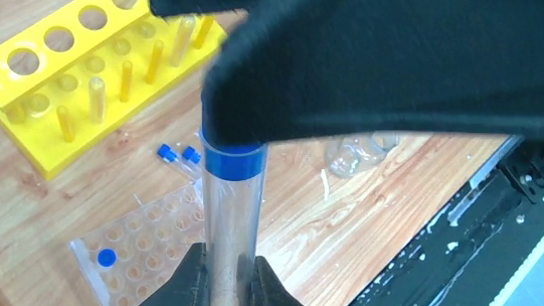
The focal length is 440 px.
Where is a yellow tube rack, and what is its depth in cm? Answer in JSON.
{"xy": [39, 70], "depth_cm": 31.8}
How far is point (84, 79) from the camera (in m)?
0.404
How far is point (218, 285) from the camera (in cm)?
12.2
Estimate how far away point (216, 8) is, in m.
0.099
